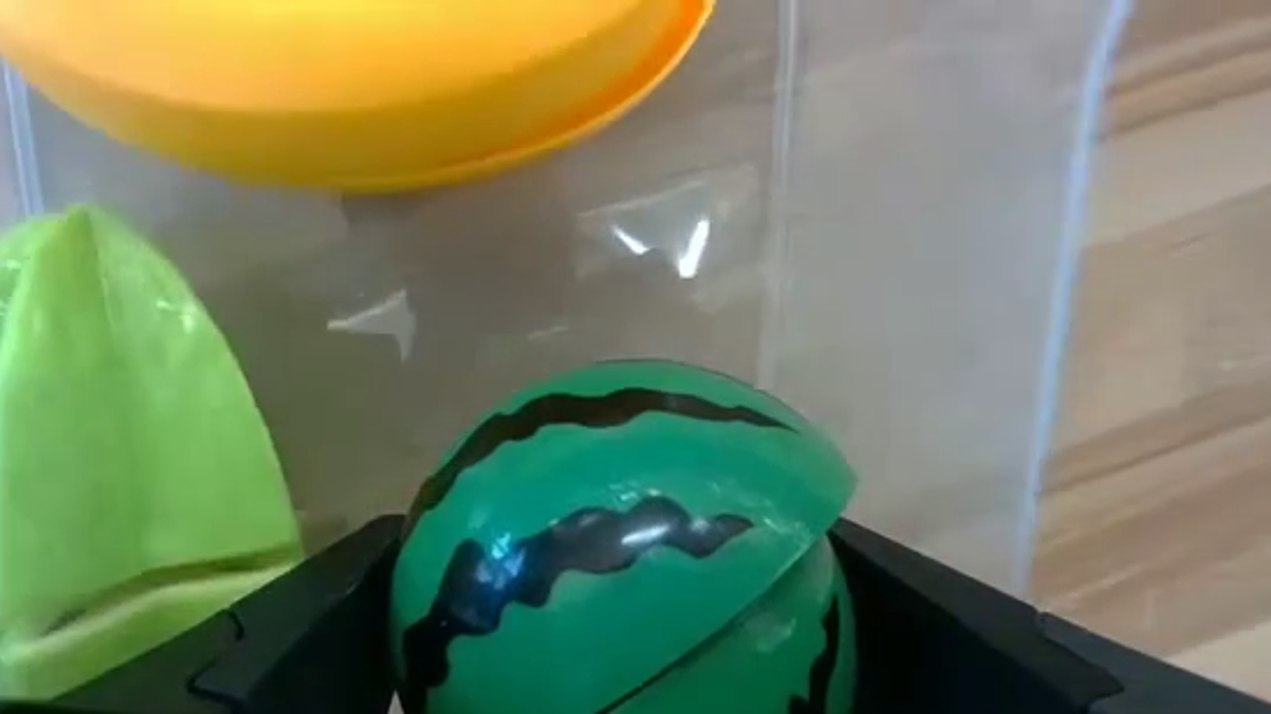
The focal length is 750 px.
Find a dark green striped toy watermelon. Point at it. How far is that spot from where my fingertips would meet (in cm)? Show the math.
Where the fingertips would meet: pixel (625, 556), depth ~ 11.0 cm
Dark green striped toy watermelon: pixel (625, 617), depth ~ 7.2 cm
Ahead = object depth - fingertip depth = 7.2 - 11.0 = -3.8 cm
Right of the fingertips ~ -0.3 cm
Down from the fingertips ~ 0.0 cm
Distance = sqrt(ahead**2 + right**2 + down**2) = sqrt((-3.8)**2 + (-0.3)**2 + 0.0**2) = 3.8 cm
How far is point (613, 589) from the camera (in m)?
0.072
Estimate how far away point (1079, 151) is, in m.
0.128
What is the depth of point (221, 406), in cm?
9.0
